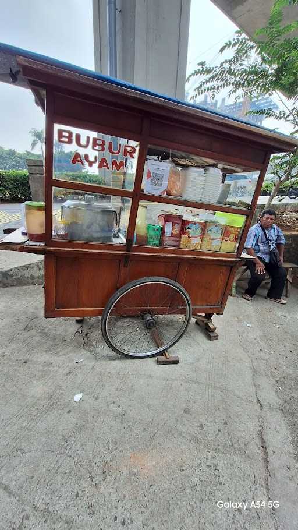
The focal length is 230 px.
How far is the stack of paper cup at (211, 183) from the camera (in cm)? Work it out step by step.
Opposite edges: (215, 167), (209, 203)
Real span ~ 33.3 cm
Span in the image = sqrt((215 - 209)**2 + (203 - 167)**2) = 36 px
Depth = focal length * real span / span in the image = 230 * 33.3 / 36 = 212.7 cm
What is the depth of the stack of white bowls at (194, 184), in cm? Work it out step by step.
Opposite edges: (195, 167), (191, 201)
Real span ~ 29.8 cm
Span in the image = sqrt((195 - 191)**2 + (201 - 167)**2) = 34 px
Depth = focal length * real span / span in the image = 230 * 29.8 / 34 = 201.6 cm
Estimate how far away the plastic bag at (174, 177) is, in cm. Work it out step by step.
Opposite edges: (174, 164), (170, 195)
Real span ~ 27.8 cm
Span in the image = sqrt((174 - 170)**2 + (195 - 164)**2) = 31 px
Depth = focal length * real span / span in the image = 230 * 27.8 / 31 = 206.3 cm
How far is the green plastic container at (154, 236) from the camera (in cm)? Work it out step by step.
Opposite edges: (154, 224), (154, 246)
Real span ~ 20.5 cm
Span in the image = 246 - 224 = 22 px
Depth = focal length * real span / span in the image = 230 * 20.5 / 22 = 214.3 cm
